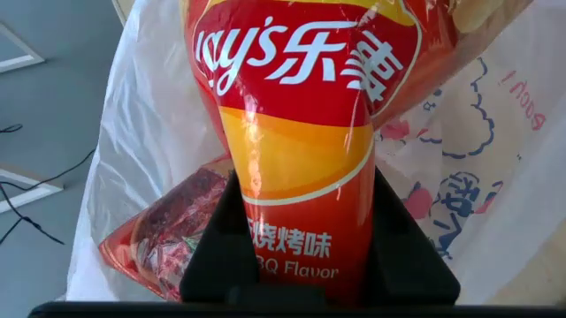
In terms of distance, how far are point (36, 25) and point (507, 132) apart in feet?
5.623

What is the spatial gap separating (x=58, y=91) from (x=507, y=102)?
146.9 centimetres

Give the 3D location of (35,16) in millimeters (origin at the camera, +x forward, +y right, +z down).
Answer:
(1260, -1086, -630)

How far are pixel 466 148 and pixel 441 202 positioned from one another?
49 millimetres

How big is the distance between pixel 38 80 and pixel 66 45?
0.192 m

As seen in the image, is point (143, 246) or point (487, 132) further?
point (487, 132)

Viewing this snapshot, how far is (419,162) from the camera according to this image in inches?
8.54

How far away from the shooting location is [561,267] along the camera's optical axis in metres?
0.219

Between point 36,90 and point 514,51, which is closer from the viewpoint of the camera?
point 514,51

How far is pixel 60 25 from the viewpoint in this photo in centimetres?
125.7

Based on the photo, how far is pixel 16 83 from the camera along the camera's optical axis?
1.173 m

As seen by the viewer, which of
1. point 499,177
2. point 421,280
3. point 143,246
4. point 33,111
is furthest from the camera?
point 33,111

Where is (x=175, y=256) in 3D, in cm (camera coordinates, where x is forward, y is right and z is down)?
(9.1, -3.4, 3.1)

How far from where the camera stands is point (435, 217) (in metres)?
0.204

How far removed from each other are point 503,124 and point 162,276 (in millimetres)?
247

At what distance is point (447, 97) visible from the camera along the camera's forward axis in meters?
0.234

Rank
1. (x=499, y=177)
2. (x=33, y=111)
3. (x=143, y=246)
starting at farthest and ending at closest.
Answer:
(x=33, y=111)
(x=499, y=177)
(x=143, y=246)

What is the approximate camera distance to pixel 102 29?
1.260 m

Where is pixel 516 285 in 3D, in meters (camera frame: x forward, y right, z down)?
(0.210, 0.173, 0.094)

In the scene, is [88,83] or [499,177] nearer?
[499,177]

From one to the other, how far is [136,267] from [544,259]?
28.2cm

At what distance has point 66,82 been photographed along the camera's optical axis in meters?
1.185

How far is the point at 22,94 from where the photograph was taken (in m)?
1.163
